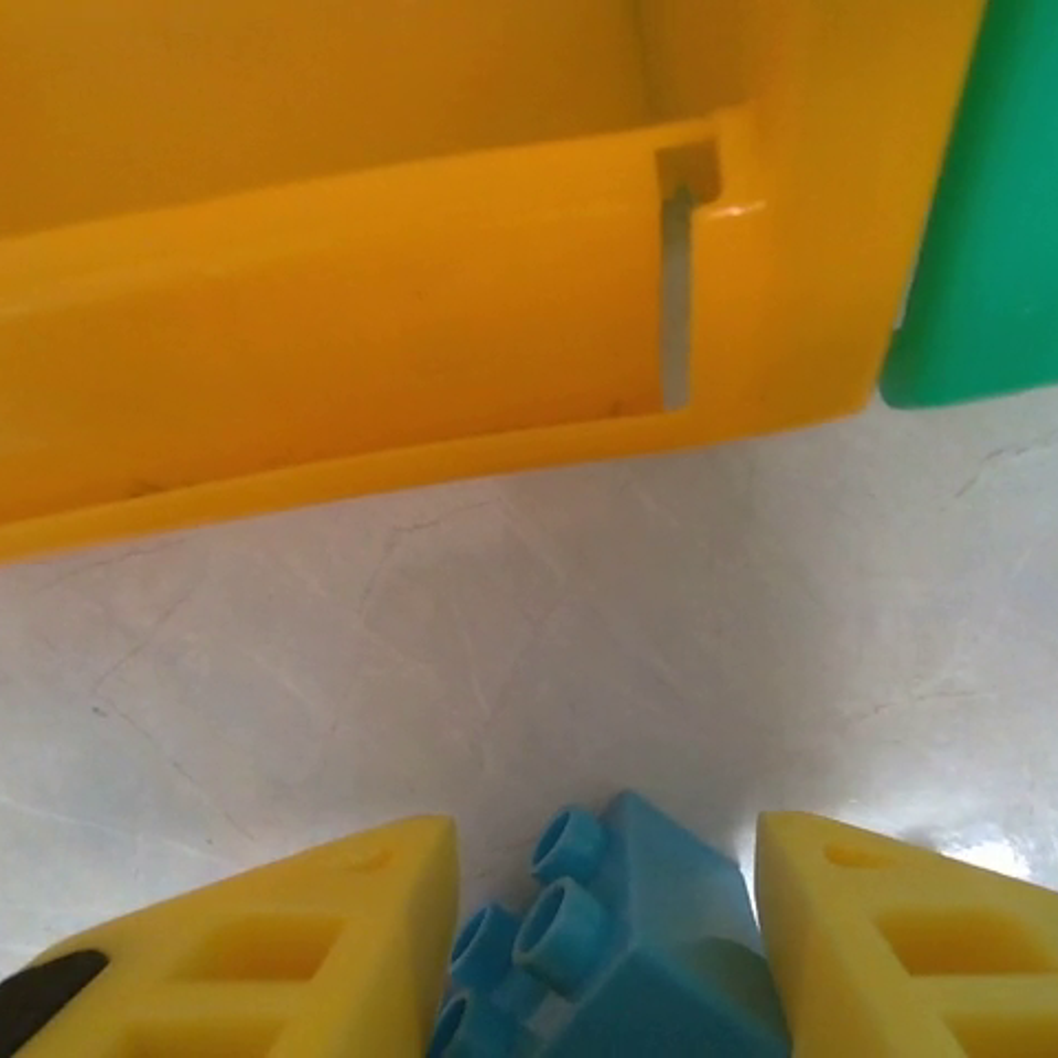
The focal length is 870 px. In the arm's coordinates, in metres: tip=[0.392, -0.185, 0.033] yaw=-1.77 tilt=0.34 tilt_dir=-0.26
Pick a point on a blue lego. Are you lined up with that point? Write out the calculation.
Blue lego: at (633, 957)
Going straight down, the gripper lands at: (605, 859)
Gap right in the image: about 0.002 m
Gap up in the image: about -0.001 m
Image right, in the arm's axes = (cos(yaw), sin(yaw)) = (cos(-1.77), sin(-1.77)) = (-0.198, -0.980)
Image up, in the arm's axes = (-sin(yaw), cos(yaw)) = (0.980, -0.198)
Move = gap right * image right + gap up * image up = 0.002 * (-0.198, -0.980) + (-0.001) * (0.980, -0.198) = (-0.001, -0.002) m
New position = tip + move = (0.392, -0.185) + (-0.001, -0.002) = (0.391, -0.187) m
Length of the move = sqrt((-0.001)^2 + (-0.002)^2) = 0.002 m
Lined up (within 0.02 m)? 0.002 < 0.02, so yes
